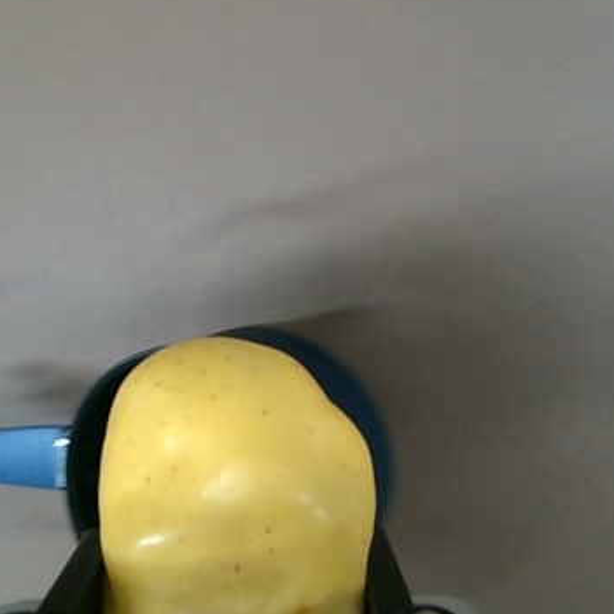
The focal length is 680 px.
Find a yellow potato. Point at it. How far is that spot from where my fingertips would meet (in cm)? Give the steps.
Where the fingertips would meet: pixel (236, 558), depth ~ 16.4 cm
Yellow potato: pixel (235, 492), depth ~ 11.8 cm
Ahead = object depth - fingertip depth = 11.8 - 16.4 = -4.6 cm
Right of the fingertips ~ 0.3 cm
Down from the fingertips ~ -2.8 cm
Total distance = sqrt(ahead**2 + right**2 + down**2) = sqrt((-4.6)**2 + 0.3**2 + (-2.8)**2) = 5.4 cm
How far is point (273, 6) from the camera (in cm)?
36.3
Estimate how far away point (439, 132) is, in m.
0.339
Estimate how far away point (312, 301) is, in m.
0.381
